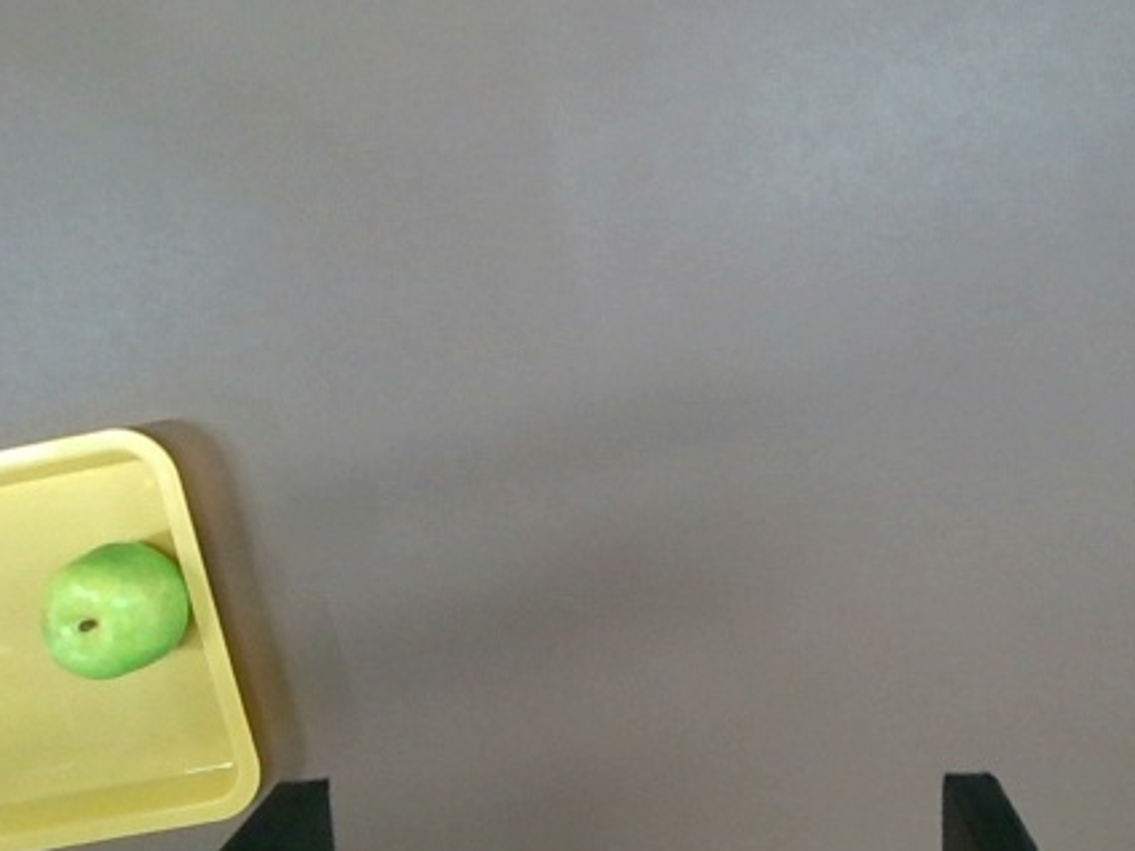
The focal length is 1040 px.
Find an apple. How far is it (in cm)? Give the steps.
Pixel: (121, 600)
Edges: (85, 554), (140, 664)
Size in pixels = √((140 - 85)² + (664 - 554)²) = 123 px
Real size ≈ 7.4 cm
Depth = focal length · real size / size in pixels = 1040 · 7.4 / 123 = 62.6 cm
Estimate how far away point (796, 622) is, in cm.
66.6
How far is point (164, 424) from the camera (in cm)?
66.1
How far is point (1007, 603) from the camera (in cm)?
65.8
